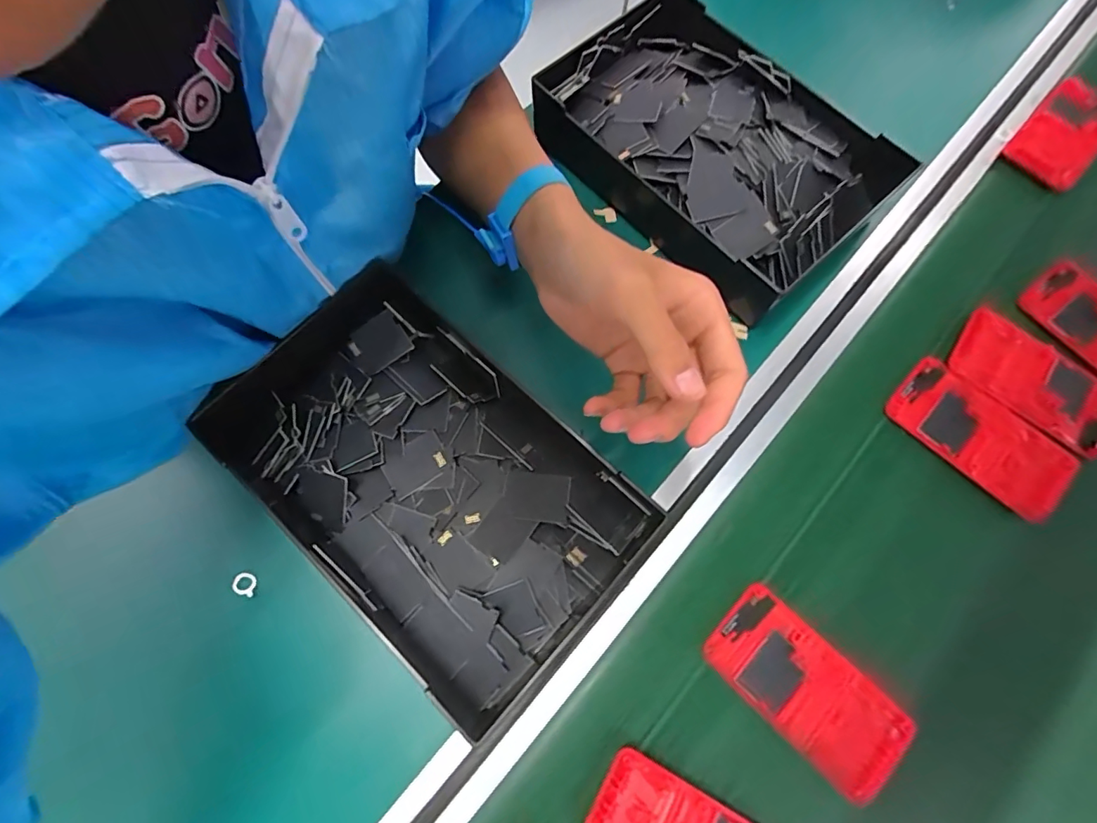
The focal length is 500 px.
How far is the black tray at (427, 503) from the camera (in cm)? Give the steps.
Edge pixels: (279, 345), (569, 636)
True size ≈ 27.2 cm
Size in pixels = sqrt((569 - 279)^2 + (636 - 345)^2) = 411 px
Depth = focal length * true size / size in pixels = 500 * 27.2 / 411 = 33.1 cm
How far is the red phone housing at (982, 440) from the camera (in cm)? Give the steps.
Edge pixels: (901, 382), (1063, 497)
True size ≈ 14.2 cm
Size in pixels = sqrt((1063 - 901)^2 + (497 - 382)^2) = 199 px
Depth = focal length * true size / size in pixels = 500 * 14.2 / 199 = 35.7 cm
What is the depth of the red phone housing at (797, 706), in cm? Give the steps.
Edge pixels: (727, 612), (893, 773)
True size ≈ 14.4 cm
Size in pixels = sqrt((893 - 727)^2 + (773 - 612)^2) = 231 px
Depth = focal length * true size / size in pixels = 500 * 14.4 / 231 = 31.2 cm
